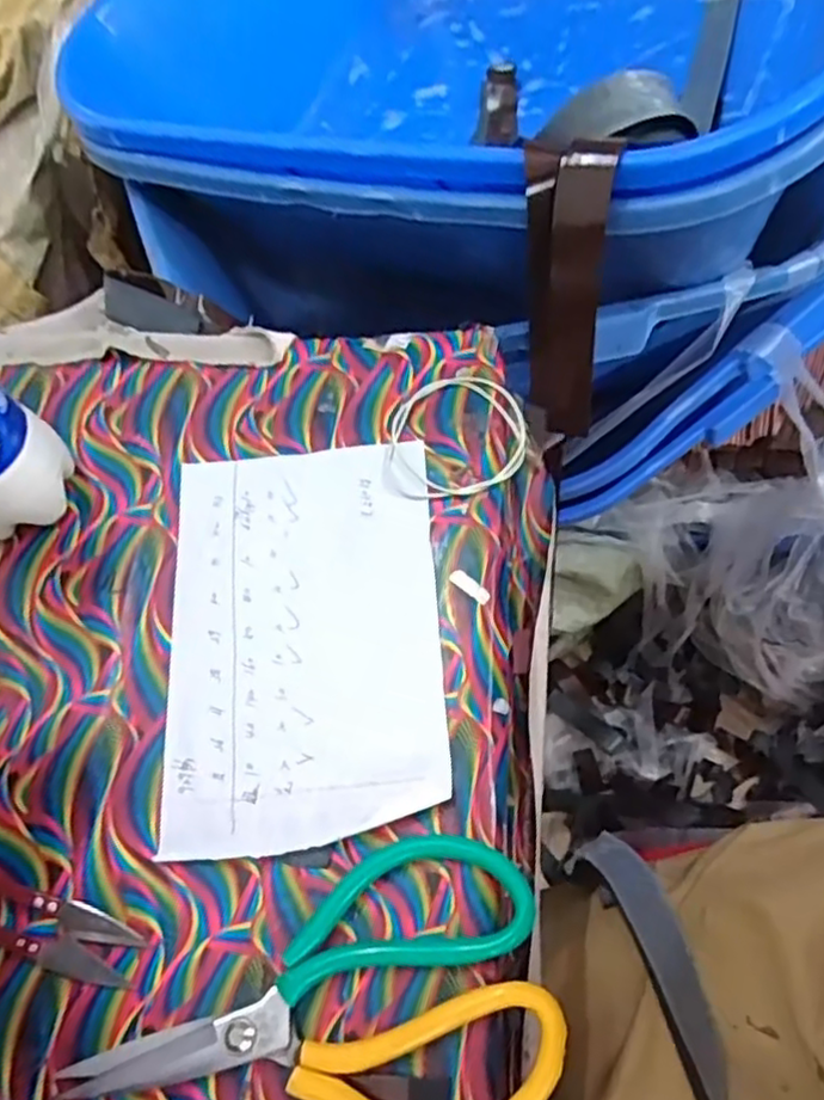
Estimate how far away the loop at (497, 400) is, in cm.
40.7
